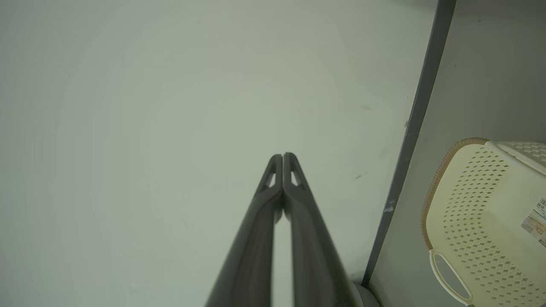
Which has the larger depth value, the spot at pixel 434,199 or the spot at pixel 101,208? spot at pixel 101,208
Who's farther from the camera here, the spot at pixel 188,242 or the spot at pixel 163,140? spot at pixel 188,242
Distance from camera to the spot at pixel 94,184 minus distance to the spot at pixel 259,30: what is it? I need it in inches. Digits only. 3.9
How far is the spot at pixel 117,18 from where the picture was taken? I need it in inches. Digits only. 15.3
What's the distance between the spot at pixel 188,242 and the spot at pixel 101,208? I need it in inches. Digits only. 11.7
Judging from the image, how far is the spot at pixel 117,18 from the spot at pixel 434,199? I need it in inches. Digits only. 29.2
